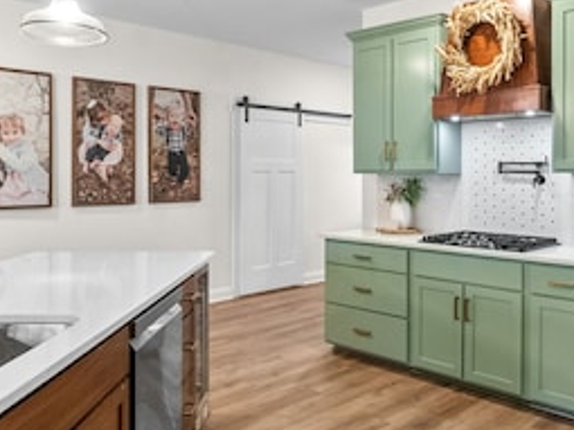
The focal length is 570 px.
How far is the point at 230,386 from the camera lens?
3.80 meters

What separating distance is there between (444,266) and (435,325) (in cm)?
38

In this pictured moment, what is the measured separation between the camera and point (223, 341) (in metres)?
4.76

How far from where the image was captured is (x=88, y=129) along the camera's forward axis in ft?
16.9

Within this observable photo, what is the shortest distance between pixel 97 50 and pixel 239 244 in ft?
7.63

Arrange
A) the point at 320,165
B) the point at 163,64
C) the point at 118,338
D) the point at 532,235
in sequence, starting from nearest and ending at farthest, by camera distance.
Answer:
the point at 118,338
the point at 532,235
the point at 163,64
the point at 320,165

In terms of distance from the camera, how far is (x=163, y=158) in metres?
5.61

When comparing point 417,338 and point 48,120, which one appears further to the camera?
point 48,120

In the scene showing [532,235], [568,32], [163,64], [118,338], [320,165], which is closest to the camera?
[118,338]

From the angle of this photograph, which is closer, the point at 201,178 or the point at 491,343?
the point at 491,343

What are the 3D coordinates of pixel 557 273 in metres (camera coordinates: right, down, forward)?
(1.46, 0.31, 2.94)

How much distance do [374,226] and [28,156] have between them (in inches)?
111

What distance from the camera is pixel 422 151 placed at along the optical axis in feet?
12.8

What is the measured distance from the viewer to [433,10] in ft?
13.2

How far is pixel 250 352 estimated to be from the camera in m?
4.44

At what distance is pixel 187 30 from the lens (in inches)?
216

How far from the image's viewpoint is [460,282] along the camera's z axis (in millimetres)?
3421

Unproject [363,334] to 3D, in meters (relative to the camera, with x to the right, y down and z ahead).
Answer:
(0.57, 0.81, 4.06)

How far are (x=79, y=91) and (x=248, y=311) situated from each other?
2480mm

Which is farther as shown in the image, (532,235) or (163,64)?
(163,64)

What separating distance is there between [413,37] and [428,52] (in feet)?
0.59

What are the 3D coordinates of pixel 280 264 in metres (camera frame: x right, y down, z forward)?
(-0.01, 0.51, 6.56)

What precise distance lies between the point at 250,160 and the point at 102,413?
4.48m
